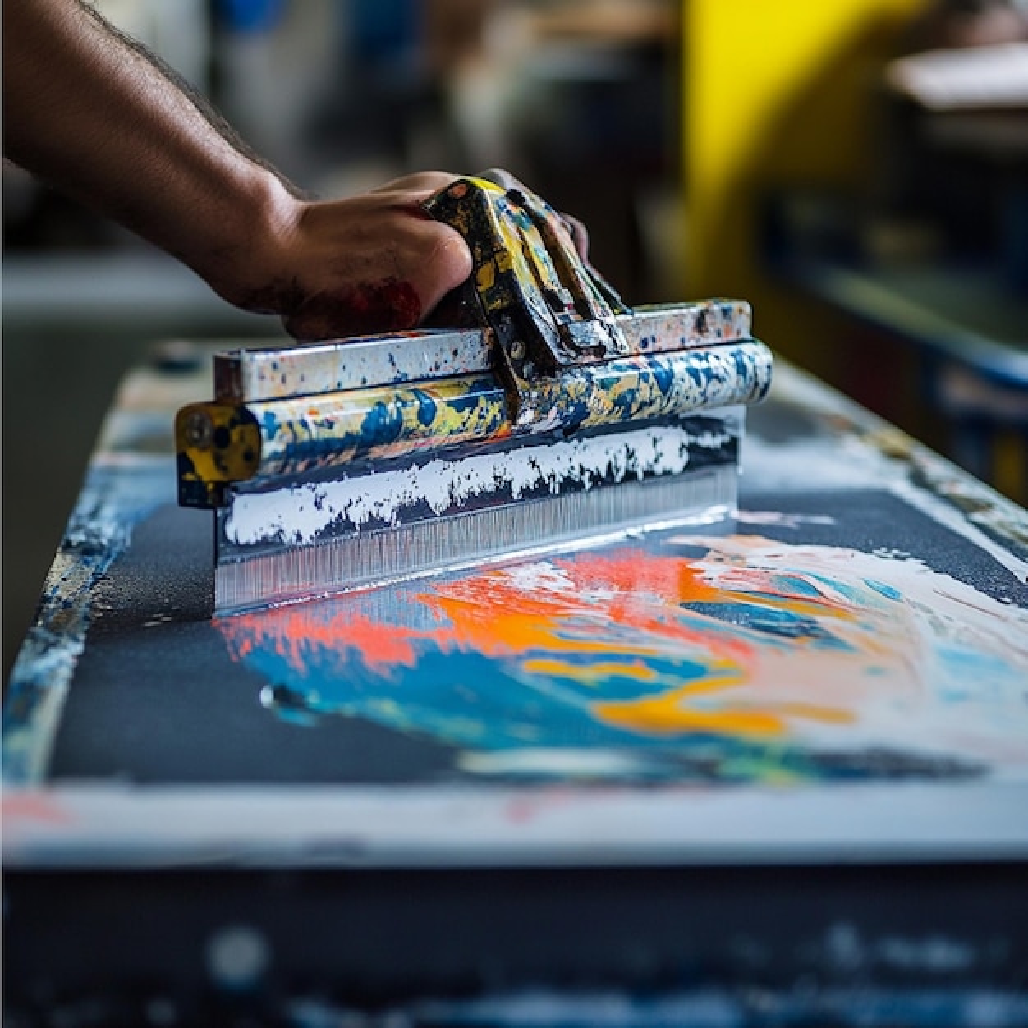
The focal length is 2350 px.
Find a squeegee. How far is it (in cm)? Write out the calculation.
Position in the image: (472, 424)
Endpoints: (181, 503), (762, 345)
Size in the image = √((762 - 181)² + (503 - 345)²) = 602 px
True size ≈ 28.1 cm
Distance from the camera = focal length × true size / size in the image = 2350 × 28.1 / 602 = 109.7 cm
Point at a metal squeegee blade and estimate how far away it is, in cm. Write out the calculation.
Position in the image: (472, 511)
Endpoints: (220, 560), (733, 457)
Size in the image = √((733 - 220)² + (560 - 457)²) = 523 px
True size ≈ 24.4 cm
Distance from the camera = focal length × true size / size in the image = 2350 × 24.4 / 523 = 109.6 cm
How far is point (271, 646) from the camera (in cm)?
98.8
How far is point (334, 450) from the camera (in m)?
1.02
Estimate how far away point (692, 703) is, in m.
0.93
